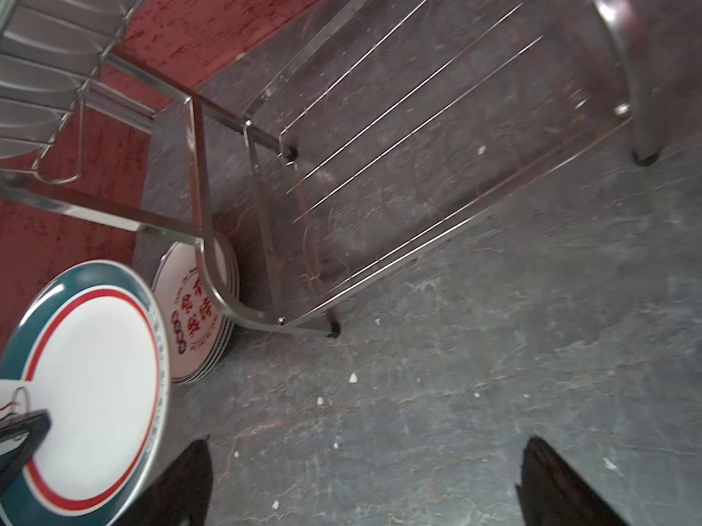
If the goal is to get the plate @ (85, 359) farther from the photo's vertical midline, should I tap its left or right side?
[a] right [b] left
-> [a] right
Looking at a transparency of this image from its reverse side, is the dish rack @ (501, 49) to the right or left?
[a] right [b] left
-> [b] left
